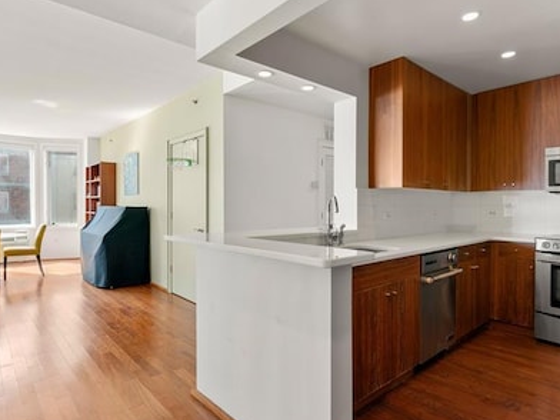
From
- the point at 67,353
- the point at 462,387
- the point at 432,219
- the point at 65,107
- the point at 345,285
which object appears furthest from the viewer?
the point at 65,107

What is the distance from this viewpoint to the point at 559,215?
362 centimetres

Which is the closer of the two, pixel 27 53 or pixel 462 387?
pixel 462 387

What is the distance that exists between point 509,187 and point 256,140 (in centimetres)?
280

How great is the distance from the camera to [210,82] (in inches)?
166

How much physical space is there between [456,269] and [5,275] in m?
6.63

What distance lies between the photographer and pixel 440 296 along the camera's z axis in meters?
2.77

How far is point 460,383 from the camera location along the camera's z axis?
2466mm

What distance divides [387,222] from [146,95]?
11.6 ft

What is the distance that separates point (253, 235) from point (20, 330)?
2738 mm

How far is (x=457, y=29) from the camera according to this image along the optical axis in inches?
97.1

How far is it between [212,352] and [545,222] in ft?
11.8

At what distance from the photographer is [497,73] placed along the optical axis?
10.9ft

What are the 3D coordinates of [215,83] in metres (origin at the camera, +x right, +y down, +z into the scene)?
(-0.74, -1.45, 4.13)

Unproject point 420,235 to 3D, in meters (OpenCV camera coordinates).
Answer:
(1.51, 0.27, 3.82)

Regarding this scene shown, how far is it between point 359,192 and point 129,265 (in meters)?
3.90

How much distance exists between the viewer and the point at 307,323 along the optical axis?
64.6 inches

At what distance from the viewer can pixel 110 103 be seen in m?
5.24

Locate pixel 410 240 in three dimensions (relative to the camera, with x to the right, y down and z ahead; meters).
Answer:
(1.17, 0.27, 3.19)

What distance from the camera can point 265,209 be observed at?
4330 millimetres

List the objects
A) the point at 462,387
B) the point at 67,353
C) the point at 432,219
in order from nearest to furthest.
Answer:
the point at 462,387, the point at 67,353, the point at 432,219

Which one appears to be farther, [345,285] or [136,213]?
[136,213]

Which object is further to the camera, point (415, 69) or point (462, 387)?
point (415, 69)
